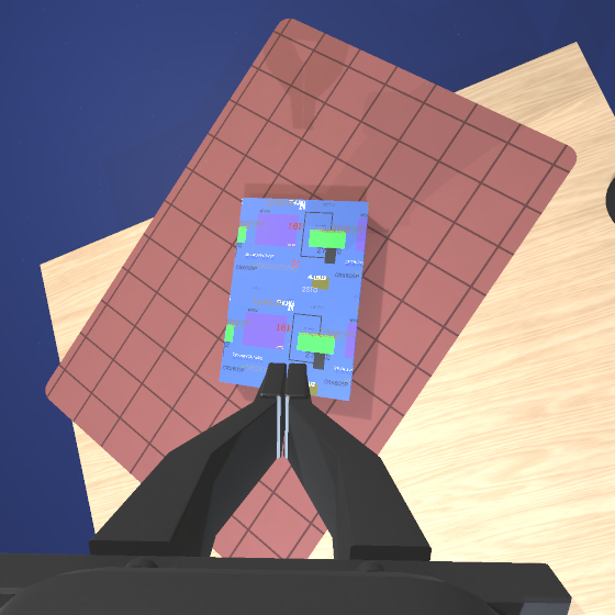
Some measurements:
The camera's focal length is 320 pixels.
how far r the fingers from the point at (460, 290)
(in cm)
32.0

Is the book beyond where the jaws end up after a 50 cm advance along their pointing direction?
No.

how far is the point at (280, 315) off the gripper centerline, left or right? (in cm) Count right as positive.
-2.3

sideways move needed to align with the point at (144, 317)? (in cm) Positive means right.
-22.2

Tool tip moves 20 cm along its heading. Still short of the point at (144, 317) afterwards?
Yes.

